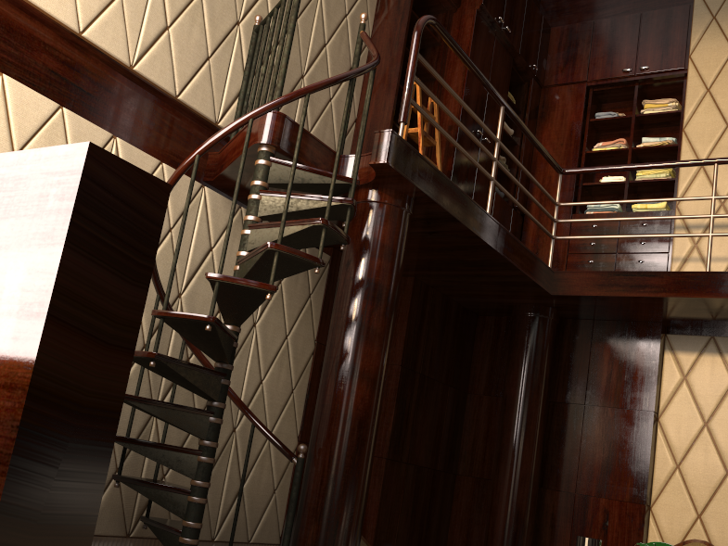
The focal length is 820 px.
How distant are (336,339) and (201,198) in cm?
104

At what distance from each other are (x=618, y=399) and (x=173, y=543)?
342 cm

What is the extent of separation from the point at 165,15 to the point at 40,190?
2097mm

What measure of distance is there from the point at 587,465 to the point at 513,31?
3.24 metres

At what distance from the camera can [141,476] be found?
3845mm

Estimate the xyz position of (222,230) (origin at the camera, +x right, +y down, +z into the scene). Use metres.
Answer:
(-0.75, -0.22, 4.30)

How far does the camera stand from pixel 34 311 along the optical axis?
2.02 metres

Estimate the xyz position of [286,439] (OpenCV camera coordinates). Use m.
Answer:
(-0.46, 0.98, 4.77)

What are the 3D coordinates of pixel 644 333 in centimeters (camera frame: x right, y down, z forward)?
(191, 41, 572)

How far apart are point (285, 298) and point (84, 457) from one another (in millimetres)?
2707

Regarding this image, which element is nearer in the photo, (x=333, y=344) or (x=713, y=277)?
(x=333, y=344)

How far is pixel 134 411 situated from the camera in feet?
11.9

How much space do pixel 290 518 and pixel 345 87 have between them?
2.82 m

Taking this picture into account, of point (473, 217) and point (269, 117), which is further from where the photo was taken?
point (473, 217)

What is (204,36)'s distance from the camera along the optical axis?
4.19 meters

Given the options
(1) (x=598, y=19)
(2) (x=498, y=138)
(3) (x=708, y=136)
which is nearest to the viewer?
(2) (x=498, y=138)

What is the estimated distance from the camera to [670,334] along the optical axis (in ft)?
18.9

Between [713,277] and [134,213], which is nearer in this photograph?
[134,213]

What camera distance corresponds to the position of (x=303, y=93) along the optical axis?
3392 millimetres

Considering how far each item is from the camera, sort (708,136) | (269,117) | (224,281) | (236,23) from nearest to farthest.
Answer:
1. (224,281)
2. (269,117)
3. (236,23)
4. (708,136)

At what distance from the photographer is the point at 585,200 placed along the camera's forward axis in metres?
6.60

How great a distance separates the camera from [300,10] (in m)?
4.87

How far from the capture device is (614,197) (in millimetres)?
6618
